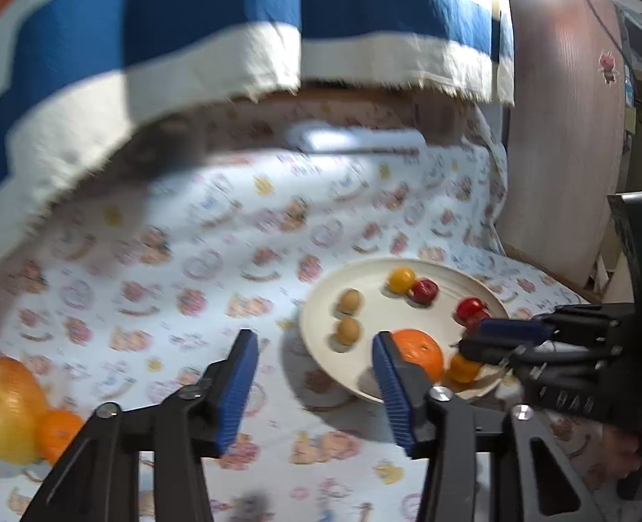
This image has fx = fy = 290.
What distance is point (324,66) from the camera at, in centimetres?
27.0 cm

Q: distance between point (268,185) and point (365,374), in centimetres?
17.6 cm

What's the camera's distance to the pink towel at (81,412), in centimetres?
No pink towel in view

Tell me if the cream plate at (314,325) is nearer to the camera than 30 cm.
Yes

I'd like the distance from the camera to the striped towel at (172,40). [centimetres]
13.6 cm

